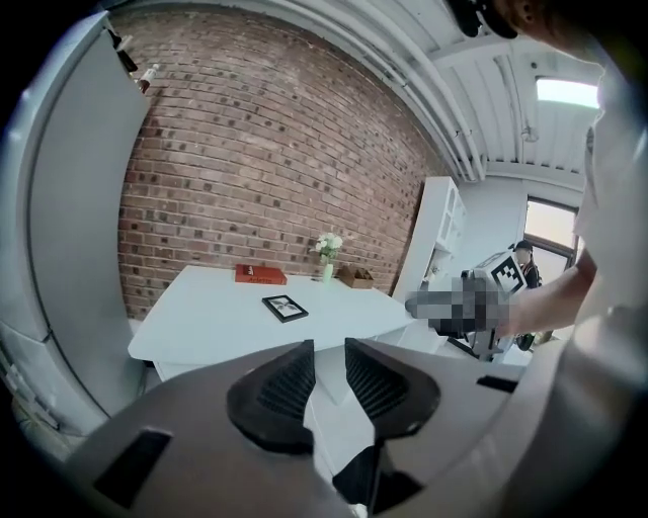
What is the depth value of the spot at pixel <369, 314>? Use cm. 69.3
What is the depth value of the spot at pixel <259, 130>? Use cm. 61.7
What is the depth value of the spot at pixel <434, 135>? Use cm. 131.4
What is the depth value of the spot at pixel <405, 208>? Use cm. 136.8
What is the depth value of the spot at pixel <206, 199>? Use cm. 60.6
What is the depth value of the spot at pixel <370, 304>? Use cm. 81.6
